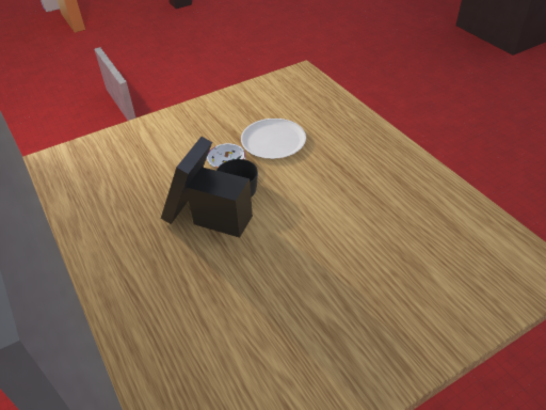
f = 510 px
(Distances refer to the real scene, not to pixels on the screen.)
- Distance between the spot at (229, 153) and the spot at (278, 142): 12 centimeters
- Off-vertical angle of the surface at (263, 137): 90°
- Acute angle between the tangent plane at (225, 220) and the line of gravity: 0°
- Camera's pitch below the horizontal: 45°
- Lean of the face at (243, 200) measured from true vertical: 1°
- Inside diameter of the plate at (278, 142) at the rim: 15 centimeters
